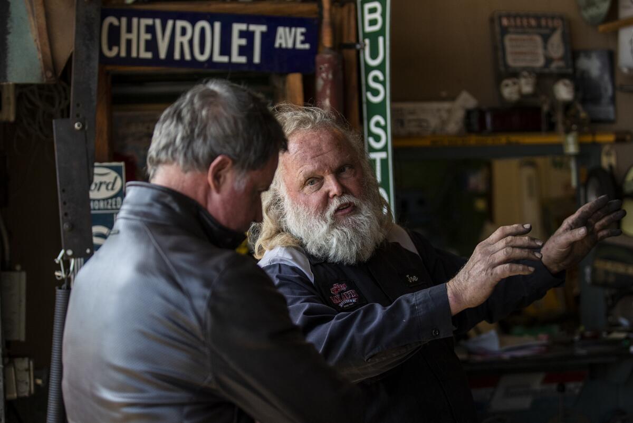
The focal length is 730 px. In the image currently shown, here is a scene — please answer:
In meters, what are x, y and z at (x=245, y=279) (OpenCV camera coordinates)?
(-0.13, 0.13, 1.36)

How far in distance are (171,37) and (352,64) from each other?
1.05 meters

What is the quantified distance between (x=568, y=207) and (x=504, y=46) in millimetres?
2093

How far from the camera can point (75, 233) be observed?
3367mm

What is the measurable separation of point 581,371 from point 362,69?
2.84 metres

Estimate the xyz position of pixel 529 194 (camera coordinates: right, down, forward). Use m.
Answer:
(2.12, -0.17, 7.27)

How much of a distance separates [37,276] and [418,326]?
3324 mm

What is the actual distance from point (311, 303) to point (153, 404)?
0.87m

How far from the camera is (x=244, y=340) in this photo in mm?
1317

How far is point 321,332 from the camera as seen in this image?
2.09 meters

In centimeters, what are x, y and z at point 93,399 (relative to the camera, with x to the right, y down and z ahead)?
(-43, 37, 142)

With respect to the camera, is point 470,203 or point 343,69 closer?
point 343,69

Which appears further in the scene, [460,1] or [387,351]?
[460,1]

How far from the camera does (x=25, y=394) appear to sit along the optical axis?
402cm

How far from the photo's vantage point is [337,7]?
423cm

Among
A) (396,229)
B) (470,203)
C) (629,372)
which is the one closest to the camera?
(396,229)

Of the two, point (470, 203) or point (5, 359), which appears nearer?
point (5, 359)

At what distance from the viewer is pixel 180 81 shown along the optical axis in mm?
4613

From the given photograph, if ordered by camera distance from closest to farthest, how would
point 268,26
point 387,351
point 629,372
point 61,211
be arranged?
point 387,351 → point 61,211 → point 268,26 → point 629,372

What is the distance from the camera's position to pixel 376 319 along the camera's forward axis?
6.75 ft

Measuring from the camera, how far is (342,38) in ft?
14.0

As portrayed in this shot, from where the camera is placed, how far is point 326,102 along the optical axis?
13.1 feet

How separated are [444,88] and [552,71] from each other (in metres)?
0.86
